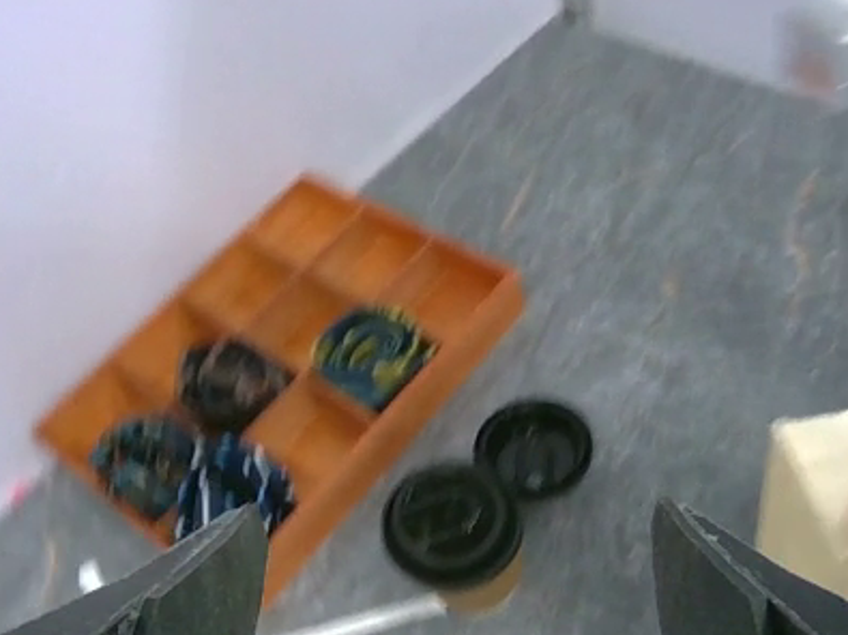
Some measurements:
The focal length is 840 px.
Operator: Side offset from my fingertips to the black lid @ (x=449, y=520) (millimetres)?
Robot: Laterally, the black lid @ (x=449, y=520) lies away from the gripper tips by 8 mm to the left.
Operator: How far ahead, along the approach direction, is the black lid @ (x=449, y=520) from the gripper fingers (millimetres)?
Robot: The axial distance from the jaws to the black lid @ (x=449, y=520) is 204 mm.
